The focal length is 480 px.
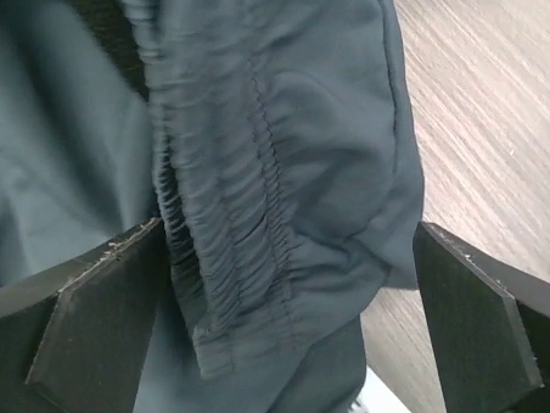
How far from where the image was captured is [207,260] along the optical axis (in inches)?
5.17

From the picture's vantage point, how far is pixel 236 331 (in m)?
0.157

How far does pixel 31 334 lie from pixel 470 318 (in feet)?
0.279

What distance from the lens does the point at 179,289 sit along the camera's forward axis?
0.147 metres

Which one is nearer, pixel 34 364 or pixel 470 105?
pixel 34 364

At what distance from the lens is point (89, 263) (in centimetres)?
10.6

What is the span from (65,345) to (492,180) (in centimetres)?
38.9

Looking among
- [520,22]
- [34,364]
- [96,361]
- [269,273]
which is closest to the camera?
[34,364]

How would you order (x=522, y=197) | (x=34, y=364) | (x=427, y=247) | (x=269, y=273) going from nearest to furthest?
(x=34, y=364) → (x=427, y=247) → (x=269, y=273) → (x=522, y=197)

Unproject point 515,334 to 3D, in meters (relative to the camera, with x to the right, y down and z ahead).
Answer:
(0.042, 0.022, 0.083)

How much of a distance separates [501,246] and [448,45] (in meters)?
0.205

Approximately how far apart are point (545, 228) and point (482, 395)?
1.119 feet

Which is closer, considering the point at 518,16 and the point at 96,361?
the point at 96,361

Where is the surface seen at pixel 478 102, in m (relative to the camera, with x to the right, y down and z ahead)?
(0.190, -0.096, 0.430)

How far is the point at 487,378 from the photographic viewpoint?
0.096 metres

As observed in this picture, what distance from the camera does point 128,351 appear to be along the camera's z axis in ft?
0.383

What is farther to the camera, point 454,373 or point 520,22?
point 520,22

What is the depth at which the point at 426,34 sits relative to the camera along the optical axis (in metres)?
0.459

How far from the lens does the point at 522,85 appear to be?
43.7cm

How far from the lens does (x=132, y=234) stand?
4.98 inches

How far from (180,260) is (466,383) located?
8.3 cm

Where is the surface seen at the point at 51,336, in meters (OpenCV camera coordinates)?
(-0.038, 0.022, 0.084)

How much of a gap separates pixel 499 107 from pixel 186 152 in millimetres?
393
